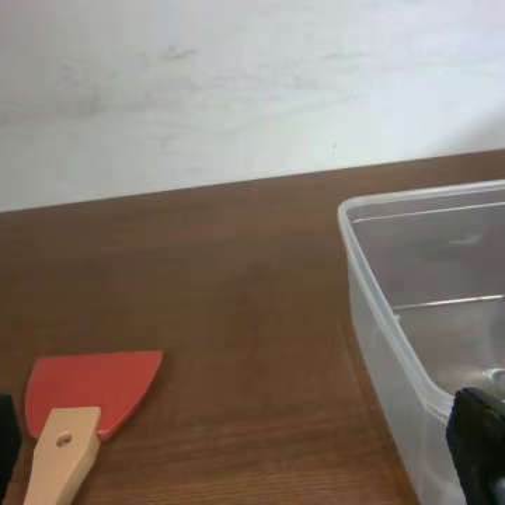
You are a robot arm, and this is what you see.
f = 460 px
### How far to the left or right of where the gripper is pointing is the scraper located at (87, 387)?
left 4.0 in

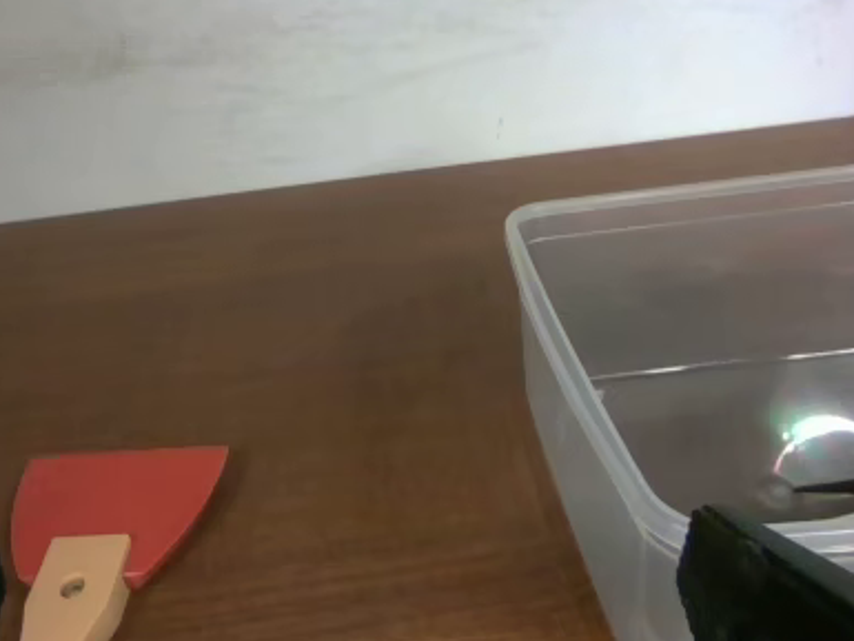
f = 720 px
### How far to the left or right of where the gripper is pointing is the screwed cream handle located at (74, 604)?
left 4.0 in

